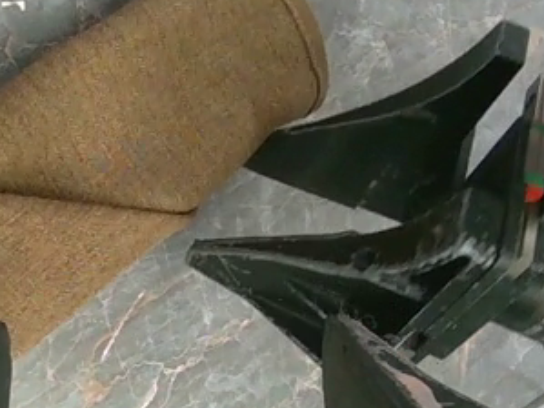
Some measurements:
Which is nearer to us in this shot, point (335, 339) or point (170, 108)?
point (335, 339)
How far does the camera sit from point (159, 141)? [millimeters] Number only.
289
Report the depth value at point (19, 48). [millimeters] Number only.
270
What is the depth value of point (352, 77)? [millimeters] Number only.
410
Point (170, 108) and point (215, 405): distance? [millimeters] Number only.
149
I'm trying to figure out if point (215, 405) or point (310, 252) is closer to the camera. Which?
point (310, 252)
